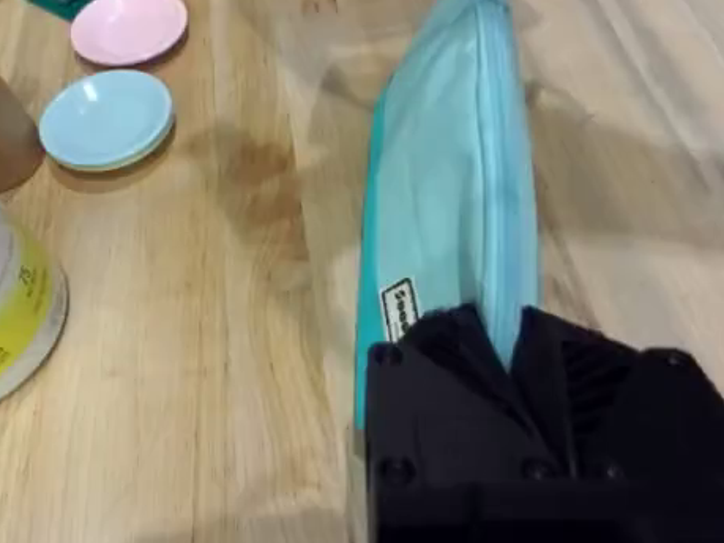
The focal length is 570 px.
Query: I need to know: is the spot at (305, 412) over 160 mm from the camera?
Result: Yes
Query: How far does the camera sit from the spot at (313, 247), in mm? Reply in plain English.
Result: From the lens, the spot at (313, 247) is about 311 mm away.
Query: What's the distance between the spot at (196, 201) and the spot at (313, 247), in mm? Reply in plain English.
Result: As the crow flies, the spot at (196, 201) to the spot at (313, 247) is 76 mm.
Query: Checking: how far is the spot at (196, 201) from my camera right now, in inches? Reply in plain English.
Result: The spot at (196, 201) appears at a camera distance of 13.0 in.
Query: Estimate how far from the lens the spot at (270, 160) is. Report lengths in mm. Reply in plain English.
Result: The spot at (270, 160) sits 343 mm from the camera.
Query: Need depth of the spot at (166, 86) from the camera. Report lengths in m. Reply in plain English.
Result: From where the picture was taken, the spot at (166, 86) is about 0.378 m away.
